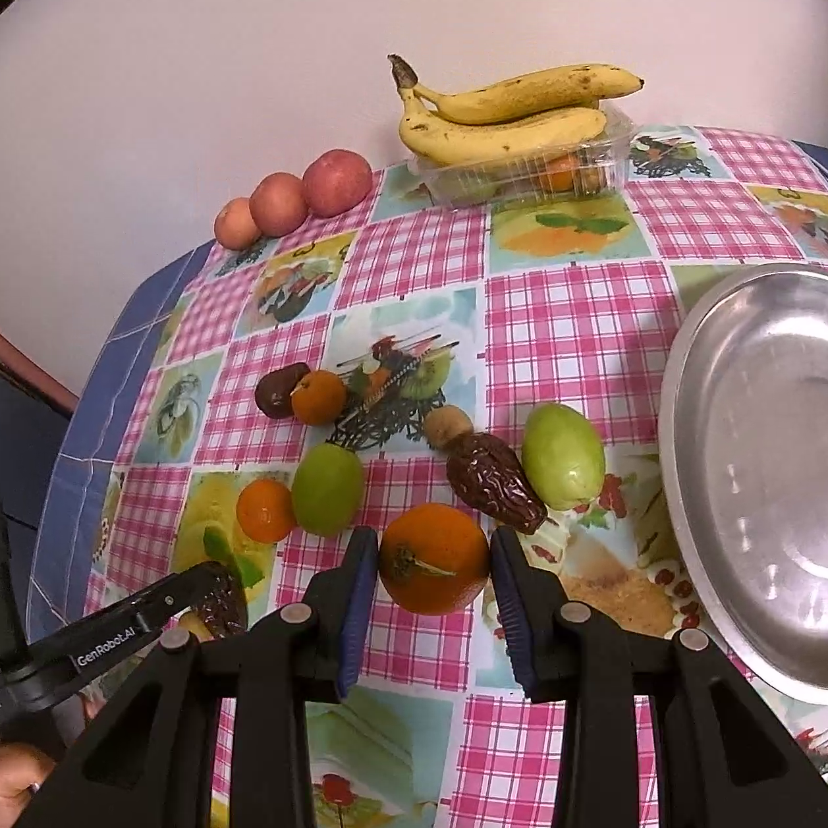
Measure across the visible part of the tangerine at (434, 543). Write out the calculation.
True span ≈ 3.3 cm
Edges: (434, 502), (434, 614)
Apparent span = 614 - 502 = 112 px
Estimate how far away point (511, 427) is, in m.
0.21
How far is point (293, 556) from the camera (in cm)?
22.7
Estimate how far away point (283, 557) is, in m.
0.23
